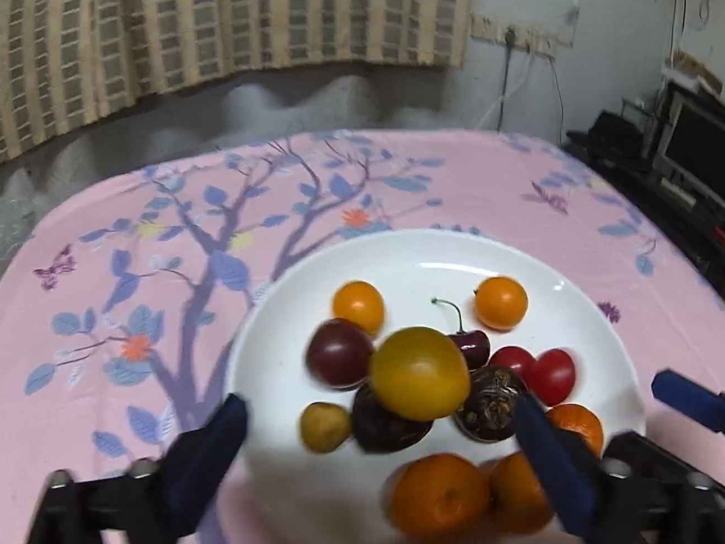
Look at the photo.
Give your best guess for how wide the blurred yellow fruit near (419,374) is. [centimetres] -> 3.8 centimetres
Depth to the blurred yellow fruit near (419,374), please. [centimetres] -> 12.3 centimetres
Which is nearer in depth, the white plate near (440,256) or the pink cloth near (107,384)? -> the pink cloth
